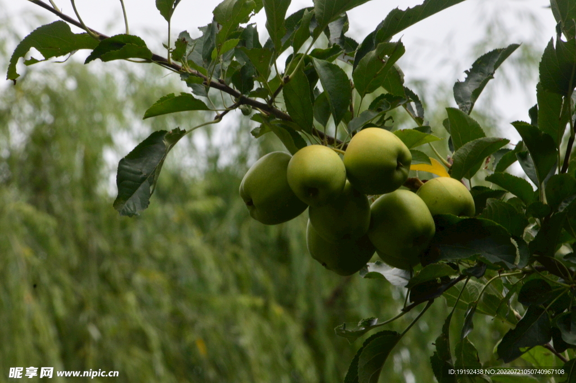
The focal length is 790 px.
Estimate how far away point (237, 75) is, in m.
0.74
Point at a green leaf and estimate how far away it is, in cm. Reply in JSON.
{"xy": [50, 44], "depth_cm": 73.3}
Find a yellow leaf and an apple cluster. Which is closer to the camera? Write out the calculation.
Yellow leaf: at (431, 168), depth: about 80.1 cm
Apple cluster: at (350, 200), depth: about 72.5 cm
Depths: 72.5 < 80.1
Answer: apple cluster
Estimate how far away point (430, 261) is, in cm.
74.0
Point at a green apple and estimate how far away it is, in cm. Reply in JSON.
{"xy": [400, 228], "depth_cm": 71.1}
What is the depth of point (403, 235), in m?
0.71
